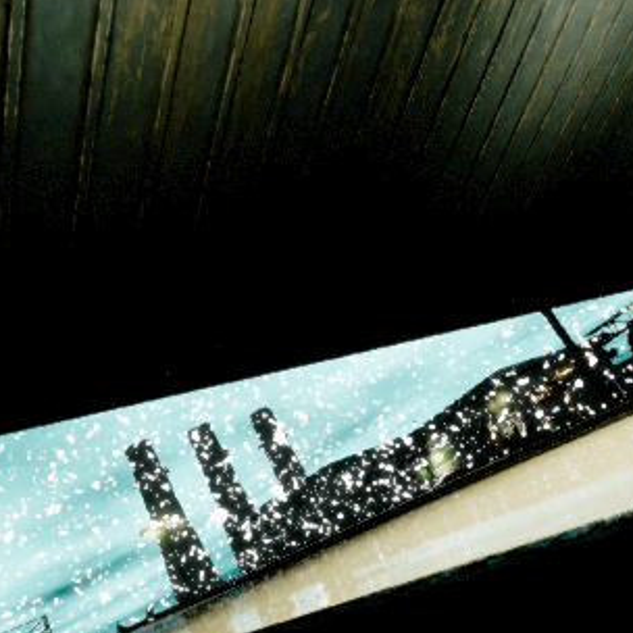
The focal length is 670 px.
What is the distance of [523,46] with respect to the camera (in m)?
6.55

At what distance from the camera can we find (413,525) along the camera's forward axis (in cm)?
244

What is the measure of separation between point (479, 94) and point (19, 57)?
14.2 feet

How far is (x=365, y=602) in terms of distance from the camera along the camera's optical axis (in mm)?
795

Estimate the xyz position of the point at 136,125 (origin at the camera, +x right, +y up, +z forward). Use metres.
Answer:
(-1.16, 1.22, 4.36)

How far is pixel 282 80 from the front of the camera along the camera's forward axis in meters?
4.92

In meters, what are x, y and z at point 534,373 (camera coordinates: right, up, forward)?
(26.01, -7.11, 79.61)

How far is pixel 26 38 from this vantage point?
12.0 ft

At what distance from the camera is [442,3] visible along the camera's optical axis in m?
5.54

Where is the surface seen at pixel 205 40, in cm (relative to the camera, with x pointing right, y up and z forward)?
(-71, 175, 435)

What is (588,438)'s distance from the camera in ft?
9.60

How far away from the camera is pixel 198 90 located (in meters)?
4.52

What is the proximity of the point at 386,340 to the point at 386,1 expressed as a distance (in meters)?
3.91

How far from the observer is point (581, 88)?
767 centimetres
